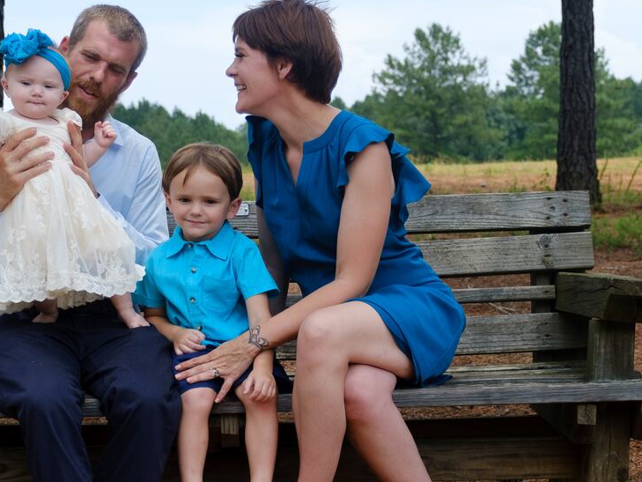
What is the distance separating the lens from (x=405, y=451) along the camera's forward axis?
9.98 ft

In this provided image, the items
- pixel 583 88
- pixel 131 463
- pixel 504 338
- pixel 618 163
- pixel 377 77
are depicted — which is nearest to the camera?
pixel 131 463

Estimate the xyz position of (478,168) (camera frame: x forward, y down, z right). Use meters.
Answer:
(18.86, -1.14, 2.48)

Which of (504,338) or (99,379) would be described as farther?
(504,338)

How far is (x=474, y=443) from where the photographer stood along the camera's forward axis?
10.7ft

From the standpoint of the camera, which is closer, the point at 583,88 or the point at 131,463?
the point at 131,463

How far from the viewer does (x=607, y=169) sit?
17.6m

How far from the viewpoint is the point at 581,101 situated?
12314 mm

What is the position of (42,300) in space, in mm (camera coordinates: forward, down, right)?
(3134, 161, -759)

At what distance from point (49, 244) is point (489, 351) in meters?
1.46

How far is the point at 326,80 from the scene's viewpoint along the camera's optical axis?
10.9 feet

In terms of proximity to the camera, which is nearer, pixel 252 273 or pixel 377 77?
pixel 252 273

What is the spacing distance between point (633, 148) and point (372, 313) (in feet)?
241

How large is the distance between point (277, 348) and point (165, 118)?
58273 mm

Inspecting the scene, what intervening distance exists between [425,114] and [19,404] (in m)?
70.7

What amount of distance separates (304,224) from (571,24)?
32.0ft

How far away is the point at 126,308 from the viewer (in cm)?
326

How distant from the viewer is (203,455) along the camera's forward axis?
3.02m

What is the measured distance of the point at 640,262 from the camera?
32.5 ft

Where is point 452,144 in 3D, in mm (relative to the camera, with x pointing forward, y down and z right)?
(73738, -5944, 8082)

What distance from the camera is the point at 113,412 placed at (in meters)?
2.95

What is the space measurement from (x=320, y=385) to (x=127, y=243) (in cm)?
67

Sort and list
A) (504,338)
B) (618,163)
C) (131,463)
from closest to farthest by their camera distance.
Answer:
(131,463), (504,338), (618,163)
